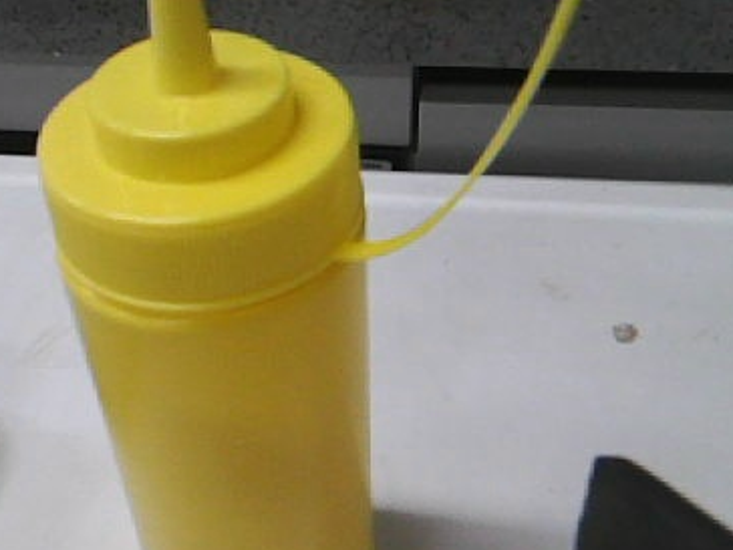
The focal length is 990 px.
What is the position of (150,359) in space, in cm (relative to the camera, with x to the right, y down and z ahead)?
(-4.0, 1.6, 18.0)

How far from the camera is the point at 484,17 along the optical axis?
1.275 feet

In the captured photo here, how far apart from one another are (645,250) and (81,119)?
0.907 feet

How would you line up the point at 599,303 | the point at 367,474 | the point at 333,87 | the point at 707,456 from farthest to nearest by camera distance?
the point at 599,303 → the point at 707,456 → the point at 367,474 → the point at 333,87

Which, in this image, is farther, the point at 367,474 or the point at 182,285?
the point at 367,474

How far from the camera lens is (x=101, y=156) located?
172 mm

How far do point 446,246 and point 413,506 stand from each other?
128 mm

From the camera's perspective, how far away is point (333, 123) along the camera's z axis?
0.18 meters

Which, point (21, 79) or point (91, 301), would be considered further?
point (21, 79)

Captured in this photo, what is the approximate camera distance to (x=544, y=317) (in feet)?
1.24

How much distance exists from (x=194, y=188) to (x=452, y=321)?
0.729ft

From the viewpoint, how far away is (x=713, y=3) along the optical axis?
1.232 feet

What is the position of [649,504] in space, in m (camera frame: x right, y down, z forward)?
(0.028, 0.023, 0.104)

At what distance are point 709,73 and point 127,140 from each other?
0.33 meters

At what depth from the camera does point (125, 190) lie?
0.548 ft

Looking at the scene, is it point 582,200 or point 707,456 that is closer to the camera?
point 707,456

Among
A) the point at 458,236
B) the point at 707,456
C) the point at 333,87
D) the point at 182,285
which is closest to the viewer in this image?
the point at 182,285

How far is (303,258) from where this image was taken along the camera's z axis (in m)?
0.17

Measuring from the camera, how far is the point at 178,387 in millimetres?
184

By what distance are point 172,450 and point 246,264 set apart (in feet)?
0.17

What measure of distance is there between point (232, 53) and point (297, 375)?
62 millimetres

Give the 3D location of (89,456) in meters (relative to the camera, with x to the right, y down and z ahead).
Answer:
(-0.094, 0.062, 0.331)

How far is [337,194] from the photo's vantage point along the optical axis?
0.18 m
